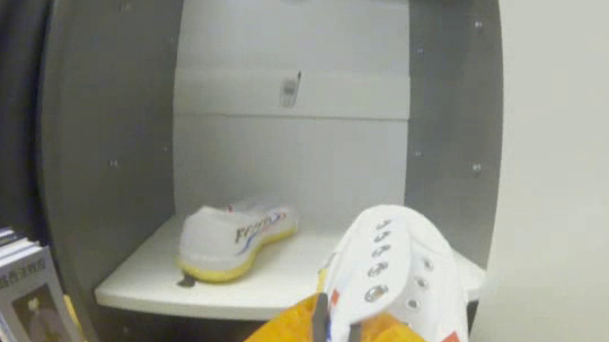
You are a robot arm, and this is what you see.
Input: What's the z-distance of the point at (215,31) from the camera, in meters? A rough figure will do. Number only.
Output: 0.49
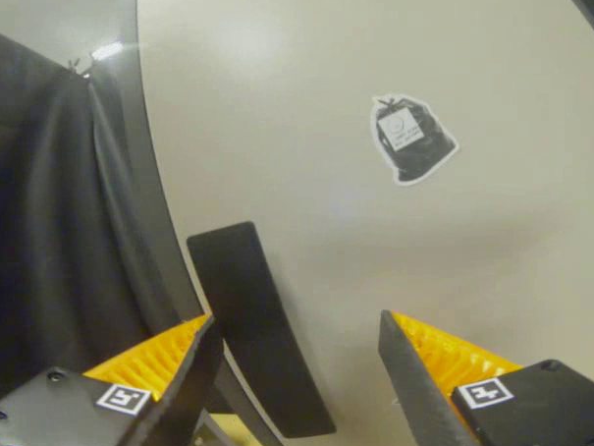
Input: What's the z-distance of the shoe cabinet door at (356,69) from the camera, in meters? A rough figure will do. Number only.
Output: 0.18
